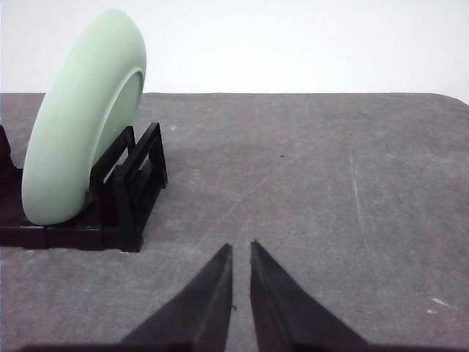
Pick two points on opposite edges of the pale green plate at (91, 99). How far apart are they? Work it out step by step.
Real size ~ 17.6 cm
Edge pixels: (30, 220), (134, 23)
Size in pixels = sqrt((134 - 30)**2 + (220 - 23)**2) = 223 px
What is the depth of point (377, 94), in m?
0.697
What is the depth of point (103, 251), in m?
0.300
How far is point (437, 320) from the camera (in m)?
0.240
